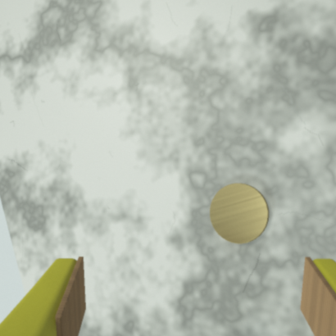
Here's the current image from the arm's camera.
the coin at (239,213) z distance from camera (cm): 17
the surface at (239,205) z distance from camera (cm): 17
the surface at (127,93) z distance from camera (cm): 20
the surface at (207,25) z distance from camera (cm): 19
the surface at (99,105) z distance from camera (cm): 21
